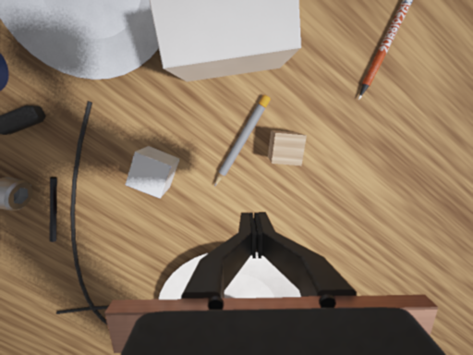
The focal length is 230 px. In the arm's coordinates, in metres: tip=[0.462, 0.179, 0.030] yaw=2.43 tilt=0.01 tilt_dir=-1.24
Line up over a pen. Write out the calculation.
Pen: pixel (243, 137)
Going straight down, the gripper lands at: (246, 177)
Offset right in the image ~ -0.003 m
Offset up in the image ~ 0.042 m
Image right, in the arm's axes = (cos(yaw), sin(yaw)) = (cos(2.43), sin(2.43)) = (-0.757, 0.653)
Image up, in the arm's axes = (-sin(yaw), cos(yaw)) = (-0.653, -0.757)
Move = offset right * image right + offset up * image up = -0.003 * (-0.757, 0.653) + 0.042 * (-0.653, -0.757) = (-0.025, -0.034) m
Target = tip + move = (0.462, 0.179) + (-0.025, -0.034) = (0.437, 0.145) m
Length of the move = sqrt((-0.025)**2 + (-0.034)**2) = 0.042 m
Lined up to begin with (within 0.02 m)? 0.042 >= 0.02, so no
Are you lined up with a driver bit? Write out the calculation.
Driver bit: pixel (53, 208)
Going straight down, the gripper lands at: (246, 177)
Offset right in the image ~ -0.205 m
Offset up in the image ~ -0.030 m
Image right, in the arm's axes = (cos(yaw), sin(yaw)) = (cos(2.43), sin(2.43)) = (-0.757, 0.653)
Image up, in the arm's axes = (-sin(yaw), cos(yaw)) = (-0.653, -0.757)
Move = offset right * image right + offset up * image up = -0.205 * (-0.757, 0.653) + (-0.030) * (-0.653, -0.757) = (0.175, -0.111) m
Target = tip + move = (0.462, 0.179) + (0.175, -0.111) = (0.637, 0.068) m
Length of the move = sqrt(0.175**2 + (-0.111)**2) = 0.207 m
Lined up (within 0.02 m)? 0.207 >= 0.02, so no
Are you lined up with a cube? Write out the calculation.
Cube: pixel (286, 147)
Going straight down, the gripper lands at: (246, 177)
Offset right in the image ~ 0.034 m
Offset up in the image ~ 0.034 m
Image right, in the arm's axes = (cos(yaw), sin(yaw)) = (cos(2.43), sin(2.43)) = (-0.757, 0.653)
Image up, in the arm's axes = (-sin(yaw), cos(yaw)) = (-0.653, -0.757)
Move = offset right * image right + offset up * image up = 0.034 * (-0.757, 0.653) + 0.034 * (-0.653, -0.757) = (-0.048, -0.004) m
Target = tip + move = (0.462, 0.179) + (-0.048, -0.004) = (0.414, 0.175) m
Length of the move = sqrt((-0.048)**2 + (-0.004)**2) = 0.048 m
Lined up (within 0.02 m)? 0.048 >= 0.02, so no
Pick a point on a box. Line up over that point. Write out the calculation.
Box: pixel (224, 35)
Going straight down, the gripper lands at: (246, 177)
Offset right in the image ~ -0.015 m
Offset up in the image ~ 0.110 m
Image right, in the arm's axes = (cos(yaw), sin(yaw)) = (cos(2.43), sin(2.43)) = (-0.757, 0.653)
Image up, in the arm's axes = (-sin(yaw), cos(yaw)) = (-0.653, -0.757)
Move = offset right * image right + offset up * image up = -0.015 * (-0.757, 0.653) + 0.110 * (-0.653, -0.757) = (-0.060, -0.093) m
Target = tip + move = (0.462, 0.179) + (-0.060, -0.093) = (0.402, 0.086) m
Length of the move = sqrt((-0.060)**2 + (-0.093)**2) = 0.111 m
Lined up to begin with (within 0.02 m)? 0.111 >= 0.02, so no
